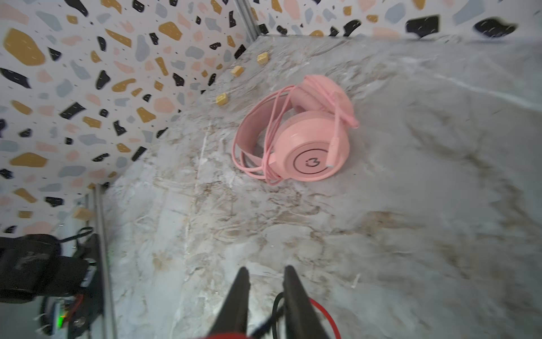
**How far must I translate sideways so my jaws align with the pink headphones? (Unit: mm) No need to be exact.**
right by 52

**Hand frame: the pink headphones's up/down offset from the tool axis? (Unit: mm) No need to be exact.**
up by 9

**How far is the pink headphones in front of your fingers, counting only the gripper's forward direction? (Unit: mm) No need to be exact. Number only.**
152

